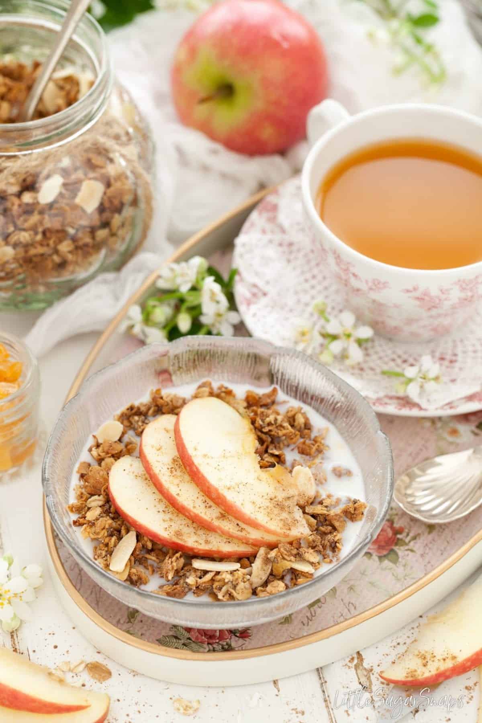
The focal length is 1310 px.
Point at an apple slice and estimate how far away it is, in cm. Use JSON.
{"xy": [236, 469], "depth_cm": 50.9}
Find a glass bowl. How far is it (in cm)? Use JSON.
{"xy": [227, 371], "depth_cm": 56.3}
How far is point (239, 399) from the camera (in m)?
0.552
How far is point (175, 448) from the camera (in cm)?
52.0
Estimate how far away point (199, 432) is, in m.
0.515
